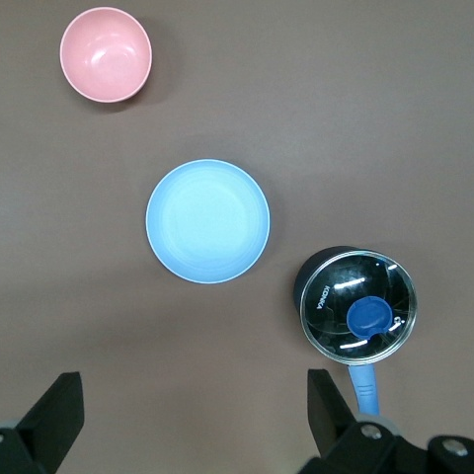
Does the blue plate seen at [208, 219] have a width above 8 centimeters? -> yes
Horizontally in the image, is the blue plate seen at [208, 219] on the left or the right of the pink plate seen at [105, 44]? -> right
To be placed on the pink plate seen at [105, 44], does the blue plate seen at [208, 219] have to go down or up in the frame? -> up
